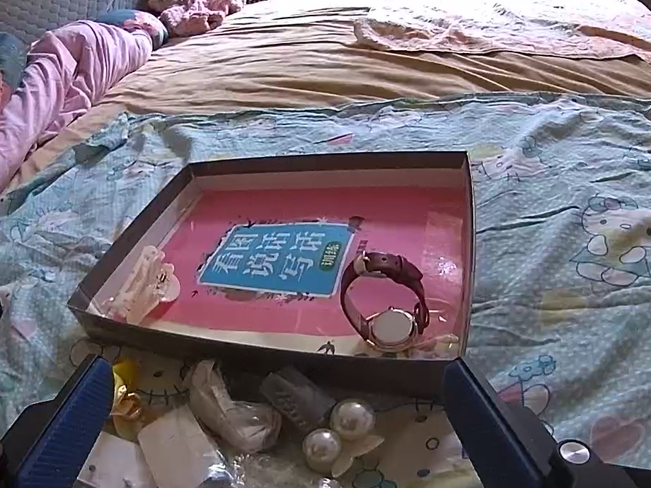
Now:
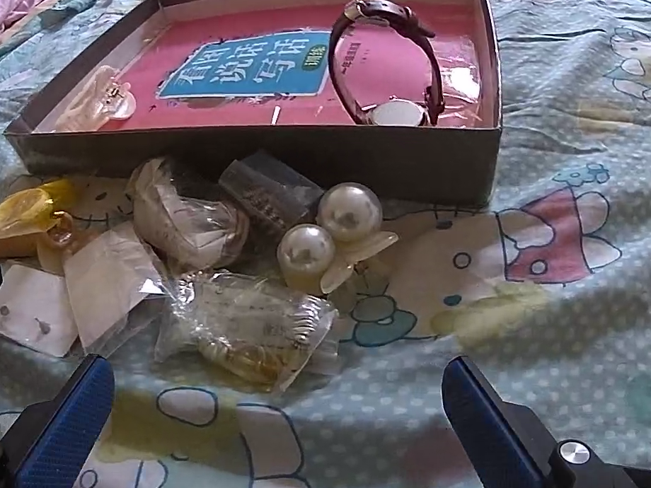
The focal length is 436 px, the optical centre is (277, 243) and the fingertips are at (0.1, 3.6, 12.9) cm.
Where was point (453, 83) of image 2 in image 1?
[439, 282]
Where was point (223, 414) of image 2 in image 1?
out of view
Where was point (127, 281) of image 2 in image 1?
[196, 462]
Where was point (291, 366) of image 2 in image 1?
out of view
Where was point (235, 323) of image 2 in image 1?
out of view
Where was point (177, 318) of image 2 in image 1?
out of view
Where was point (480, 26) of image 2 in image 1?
[466, 228]
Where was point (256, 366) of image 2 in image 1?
out of view
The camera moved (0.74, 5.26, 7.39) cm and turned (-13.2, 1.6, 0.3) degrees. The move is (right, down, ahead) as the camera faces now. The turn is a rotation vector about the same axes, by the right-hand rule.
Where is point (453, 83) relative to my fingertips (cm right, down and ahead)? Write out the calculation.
Same point in image 1: (439, 282)
Lens distortion: too large to triangulate
Depth by eye: about 22.3 cm
Right of the camera: about 10.1 cm
Down from the camera: about -9.2 cm
Offset = (right, down, depth) - fingertips = (10.1, -9.2, 22.3) - (0.1, 3.6, 12.9) = (10.0, -12.8, 9.4) cm
If I closed now, would that point be between the fingertips? no
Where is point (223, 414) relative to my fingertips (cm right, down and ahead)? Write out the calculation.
Same point in image 1: out of view, so can't triangulate
Depth by eye: about 12.9 cm
Right of the camera: about -1.7 cm
Down from the camera: about 5.4 cm
Offset = (right, down, depth) - fingertips = (-1.7, 5.4, 12.9) - (0.1, 3.6, 12.9) = (-1.8, 1.8, 0.0) cm
If I closed now, would that point be between the fingertips? maybe
